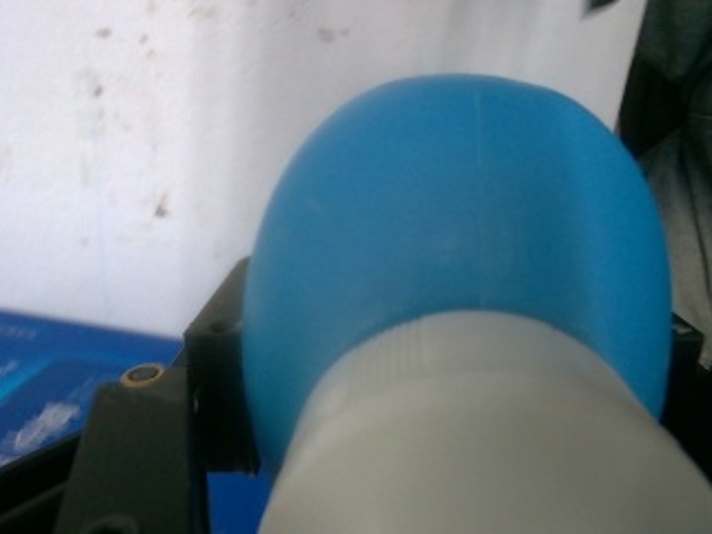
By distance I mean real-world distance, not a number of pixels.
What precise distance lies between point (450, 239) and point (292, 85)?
22.0 centimetres

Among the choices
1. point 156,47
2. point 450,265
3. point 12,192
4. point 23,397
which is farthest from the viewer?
point 12,192

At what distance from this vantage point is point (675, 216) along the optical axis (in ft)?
1.276

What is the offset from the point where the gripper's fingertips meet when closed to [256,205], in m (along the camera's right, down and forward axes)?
(-0.073, -0.044, 0.181)

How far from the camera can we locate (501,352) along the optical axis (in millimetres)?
63

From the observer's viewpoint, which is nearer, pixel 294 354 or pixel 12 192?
pixel 294 354

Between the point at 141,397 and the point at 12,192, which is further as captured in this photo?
the point at 12,192

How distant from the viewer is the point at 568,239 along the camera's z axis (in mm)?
80

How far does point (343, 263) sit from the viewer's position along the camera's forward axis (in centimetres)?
8.3

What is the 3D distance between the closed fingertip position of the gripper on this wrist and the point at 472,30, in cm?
19.9

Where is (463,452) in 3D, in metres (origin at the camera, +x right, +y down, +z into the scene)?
(0.012, 0.020, 0.052)

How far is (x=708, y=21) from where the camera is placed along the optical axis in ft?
1.146

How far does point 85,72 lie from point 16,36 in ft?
0.138

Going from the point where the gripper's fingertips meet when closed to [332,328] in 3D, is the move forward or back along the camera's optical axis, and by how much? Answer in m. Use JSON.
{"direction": "back", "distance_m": 0.032}

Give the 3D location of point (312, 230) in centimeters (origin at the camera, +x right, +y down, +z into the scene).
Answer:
(-0.8, -0.7, 8.6)

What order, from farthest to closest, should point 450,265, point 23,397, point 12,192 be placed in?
point 12,192
point 23,397
point 450,265

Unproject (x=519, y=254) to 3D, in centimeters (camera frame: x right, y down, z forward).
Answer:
(2.7, -0.2, 7.9)

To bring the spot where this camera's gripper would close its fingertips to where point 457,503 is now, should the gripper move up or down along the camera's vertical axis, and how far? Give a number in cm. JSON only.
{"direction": "down", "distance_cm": 1.7}

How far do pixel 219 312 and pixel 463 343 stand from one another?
5.5 centimetres

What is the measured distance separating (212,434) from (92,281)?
0.271m

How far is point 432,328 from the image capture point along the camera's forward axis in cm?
7.0

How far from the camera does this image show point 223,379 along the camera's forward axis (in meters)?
0.094

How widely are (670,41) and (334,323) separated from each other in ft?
1.431

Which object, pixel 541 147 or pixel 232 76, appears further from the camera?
pixel 232 76

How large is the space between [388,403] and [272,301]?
37 millimetres

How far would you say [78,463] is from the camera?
6.6cm

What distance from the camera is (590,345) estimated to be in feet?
0.254
